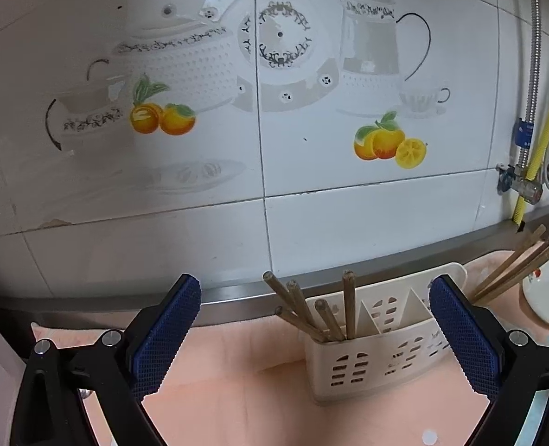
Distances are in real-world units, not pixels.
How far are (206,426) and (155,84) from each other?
1.226 feet

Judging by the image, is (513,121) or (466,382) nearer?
(466,382)

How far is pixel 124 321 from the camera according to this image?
12.30 inches

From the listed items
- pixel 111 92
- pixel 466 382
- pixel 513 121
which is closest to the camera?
pixel 111 92

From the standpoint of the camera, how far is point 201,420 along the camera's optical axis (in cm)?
28.3

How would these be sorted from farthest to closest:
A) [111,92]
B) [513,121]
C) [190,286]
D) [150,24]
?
[513,121]
[111,92]
[150,24]
[190,286]

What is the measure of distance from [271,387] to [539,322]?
0.446 meters

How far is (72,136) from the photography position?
0.228 meters

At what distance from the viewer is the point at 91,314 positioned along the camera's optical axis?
30.2 cm

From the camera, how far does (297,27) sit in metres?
0.219

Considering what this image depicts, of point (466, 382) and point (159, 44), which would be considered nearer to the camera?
point (159, 44)

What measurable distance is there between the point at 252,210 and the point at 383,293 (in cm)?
16.8

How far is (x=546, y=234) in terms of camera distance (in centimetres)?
42.2

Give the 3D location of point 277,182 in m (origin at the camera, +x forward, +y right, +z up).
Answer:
(0.292, 0.003, 0.041)

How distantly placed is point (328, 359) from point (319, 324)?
0.147 ft

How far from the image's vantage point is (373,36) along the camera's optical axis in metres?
0.230

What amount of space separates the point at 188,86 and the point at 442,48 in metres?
0.282

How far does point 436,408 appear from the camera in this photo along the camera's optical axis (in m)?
0.256

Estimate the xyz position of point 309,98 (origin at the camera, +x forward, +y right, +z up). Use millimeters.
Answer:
(255, 31, 119)

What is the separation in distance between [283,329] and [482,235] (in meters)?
0.343

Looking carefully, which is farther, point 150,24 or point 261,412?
point 261,412

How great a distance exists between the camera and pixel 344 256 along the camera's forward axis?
355mm

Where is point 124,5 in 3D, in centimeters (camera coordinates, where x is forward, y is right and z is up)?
(17.9, -14.9, 19.2)
